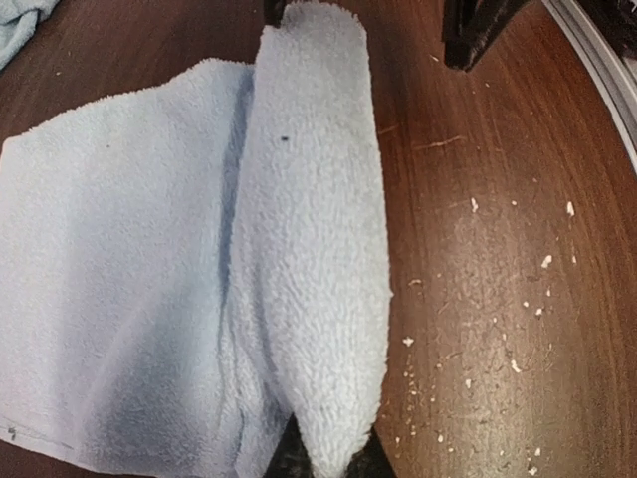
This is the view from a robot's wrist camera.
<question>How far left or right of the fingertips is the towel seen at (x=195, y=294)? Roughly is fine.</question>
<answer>Left: 5cm.</answer>
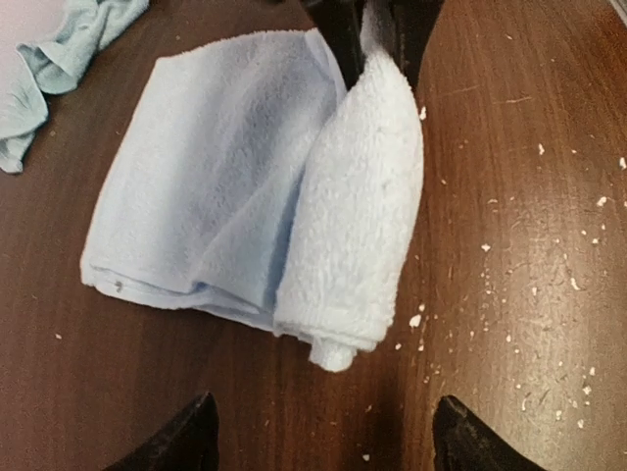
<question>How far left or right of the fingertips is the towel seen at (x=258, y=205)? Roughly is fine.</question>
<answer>Left: 3cm.</answer>
